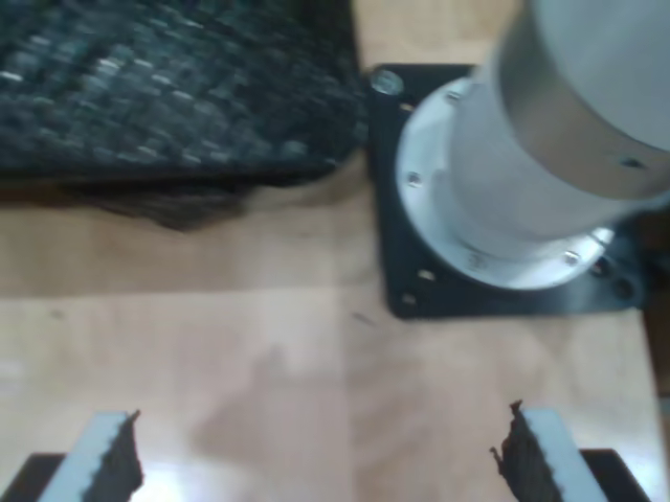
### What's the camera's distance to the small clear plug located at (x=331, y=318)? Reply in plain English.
I'd need a view that shows the small clear plug, and this one doesn't.

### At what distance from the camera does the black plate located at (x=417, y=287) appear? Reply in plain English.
It's about 34.4 cm away.

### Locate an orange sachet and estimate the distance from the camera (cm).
The camera can't see the orange sachet from here.

